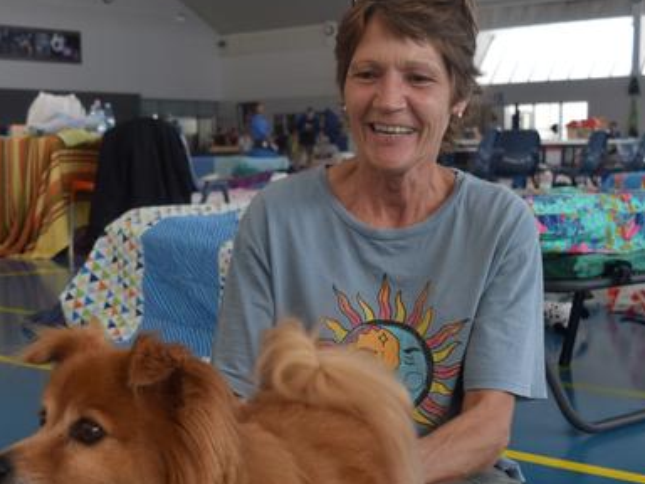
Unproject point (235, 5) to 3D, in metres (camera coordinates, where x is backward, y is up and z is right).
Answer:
(-25.04, 6.50, -2.38)

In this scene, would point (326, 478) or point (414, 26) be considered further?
point (414, 26)

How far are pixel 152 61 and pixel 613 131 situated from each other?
42.5 ft

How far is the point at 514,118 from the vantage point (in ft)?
55.9

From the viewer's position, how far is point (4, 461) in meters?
1.11

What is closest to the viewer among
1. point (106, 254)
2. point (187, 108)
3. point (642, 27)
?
point (106, 254)

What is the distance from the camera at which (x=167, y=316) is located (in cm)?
387

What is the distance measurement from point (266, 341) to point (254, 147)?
582 inches

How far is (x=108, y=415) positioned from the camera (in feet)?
3.67

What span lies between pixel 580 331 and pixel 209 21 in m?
23.1

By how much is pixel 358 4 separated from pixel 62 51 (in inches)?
868

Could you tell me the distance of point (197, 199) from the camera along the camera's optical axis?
8.34 metres

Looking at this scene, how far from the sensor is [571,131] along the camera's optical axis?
50.9 ft

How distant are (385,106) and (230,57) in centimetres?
2611

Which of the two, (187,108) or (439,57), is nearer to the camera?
(439,57)

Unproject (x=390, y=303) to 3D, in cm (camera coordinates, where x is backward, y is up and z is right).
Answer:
(-153, -10, 11)

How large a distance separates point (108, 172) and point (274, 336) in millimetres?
6007

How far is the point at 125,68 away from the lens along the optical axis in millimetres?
23855

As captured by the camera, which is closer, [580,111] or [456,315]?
[456,315]

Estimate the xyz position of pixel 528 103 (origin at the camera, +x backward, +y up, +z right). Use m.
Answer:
(-22.47, 3.37, 4.99)

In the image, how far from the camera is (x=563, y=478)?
263 centimetres

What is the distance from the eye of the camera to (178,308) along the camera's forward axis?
3.83 meters

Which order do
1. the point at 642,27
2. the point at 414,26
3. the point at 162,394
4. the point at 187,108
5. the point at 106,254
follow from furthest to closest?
the point at 187,108 → the point at 642,27 → the point at 106,254 → the point at 414,26 → the point at 162,394
